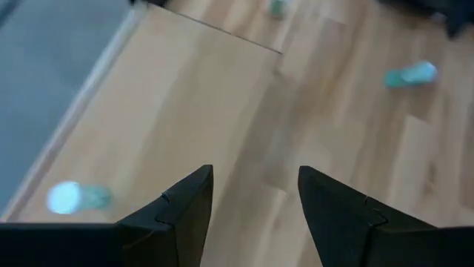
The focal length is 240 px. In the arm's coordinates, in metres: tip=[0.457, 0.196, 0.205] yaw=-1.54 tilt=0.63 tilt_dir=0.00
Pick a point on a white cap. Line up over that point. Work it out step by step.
White cap: at (64, 197)
Where the gripper would land: (243, 195)
Error right in the picture ~ -0.160 m
Error up in the picture ~ -0.006 m
Picture right, in the arm's axes = (cos(yaw), sin(yaw)) = (cos(-1.54), sin(-1.54)) = (0.031, -1.000)
Picture up, in the arm's axes = (-sin(yaw), cos(yaw)) = (1.000, 0.031)
Move = error right * picture right + error up * picture up = -0.160 * (0.031, -1.000) + (-0.006) * (1.000, 0.031) = (-0.011, 0.160) m
Target = tip + move = (0.457, 0.196) + (-0.011, 0.160) = (0.446, 0.356) m
Distance to move = sqrt((-0.011)**2 + 0.160**2) = 0.160 m
Lined up before the move (within 0.02 m)? 0.160 >= 0.02, so no
